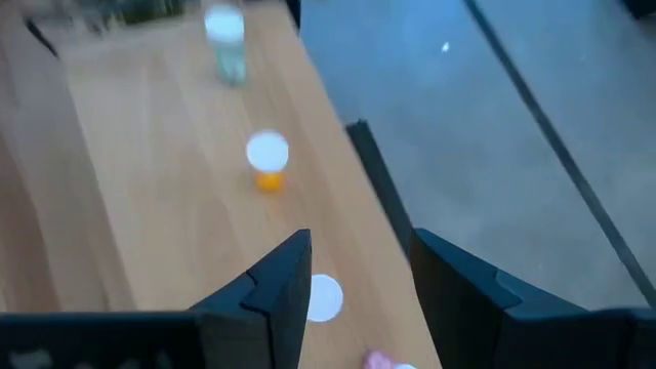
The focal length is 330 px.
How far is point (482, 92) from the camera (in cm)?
157.1
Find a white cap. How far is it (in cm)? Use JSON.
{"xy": [325, 297], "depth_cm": 19.3}
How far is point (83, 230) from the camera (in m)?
0.367
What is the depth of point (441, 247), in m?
0.090
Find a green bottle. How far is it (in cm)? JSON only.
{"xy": [226, 41], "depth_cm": 23.4}
